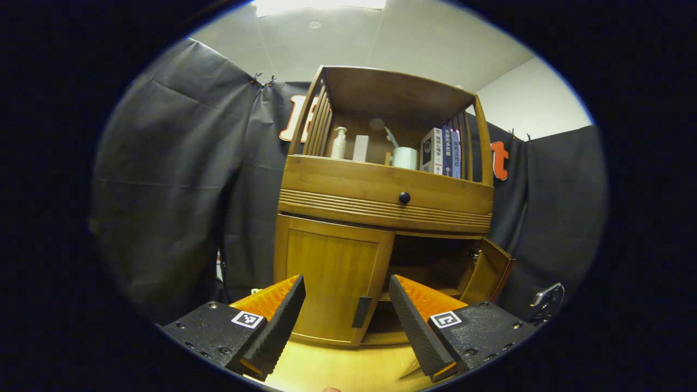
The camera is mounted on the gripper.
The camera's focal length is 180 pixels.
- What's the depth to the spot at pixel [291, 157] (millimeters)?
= 372
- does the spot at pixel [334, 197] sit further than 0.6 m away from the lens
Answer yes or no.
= no
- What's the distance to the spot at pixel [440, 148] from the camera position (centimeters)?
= 54.3
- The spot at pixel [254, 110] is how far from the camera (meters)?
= 0.729
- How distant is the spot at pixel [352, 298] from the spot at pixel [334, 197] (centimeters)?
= 27.6
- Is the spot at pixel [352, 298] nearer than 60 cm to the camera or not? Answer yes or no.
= yes
